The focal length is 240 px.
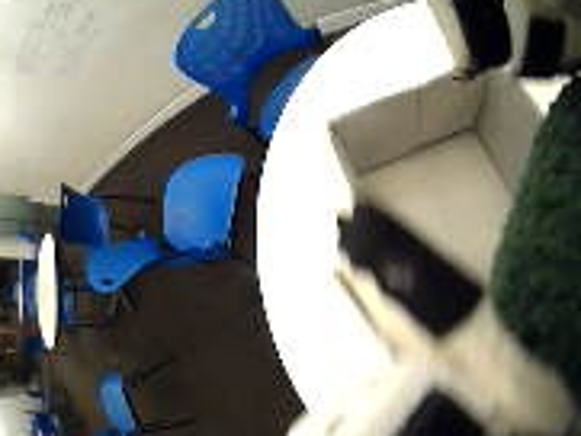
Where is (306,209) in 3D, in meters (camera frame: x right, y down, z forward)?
(0.029, -0.015, 0.434)

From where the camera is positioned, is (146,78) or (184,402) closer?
(184,402)

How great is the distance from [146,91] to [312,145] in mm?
2597

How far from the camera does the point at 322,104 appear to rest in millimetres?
476

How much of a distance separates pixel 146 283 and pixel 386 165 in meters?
2.280

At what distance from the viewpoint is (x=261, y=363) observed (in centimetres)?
130.4

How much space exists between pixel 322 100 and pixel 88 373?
423.4cm

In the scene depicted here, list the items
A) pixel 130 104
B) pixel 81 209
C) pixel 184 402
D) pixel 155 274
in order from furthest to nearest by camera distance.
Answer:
pixel 130 104 → pixel 155 274 → pixel 184 402 → pixel 81 209

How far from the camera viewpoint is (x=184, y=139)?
2216mm

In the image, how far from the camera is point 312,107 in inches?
19.04

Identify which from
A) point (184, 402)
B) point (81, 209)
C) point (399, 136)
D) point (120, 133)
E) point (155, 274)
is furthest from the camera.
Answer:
point (120, 133)

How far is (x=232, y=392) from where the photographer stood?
4.319ft

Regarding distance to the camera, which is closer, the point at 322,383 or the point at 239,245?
the point at 322,383

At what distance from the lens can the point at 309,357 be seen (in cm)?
36.1

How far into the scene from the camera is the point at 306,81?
0.509m

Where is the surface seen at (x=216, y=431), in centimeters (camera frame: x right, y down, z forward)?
(-54.1, 156.5, 126.5)

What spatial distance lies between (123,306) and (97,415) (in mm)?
2098

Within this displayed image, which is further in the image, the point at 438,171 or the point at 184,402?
the point at 184,402

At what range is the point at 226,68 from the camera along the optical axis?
789mm

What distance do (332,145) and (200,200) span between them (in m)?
0.864

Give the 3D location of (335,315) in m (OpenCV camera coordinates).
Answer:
(0.076, 0.155, 0.364)

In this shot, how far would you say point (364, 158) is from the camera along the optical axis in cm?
35.4

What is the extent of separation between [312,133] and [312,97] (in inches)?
3.47
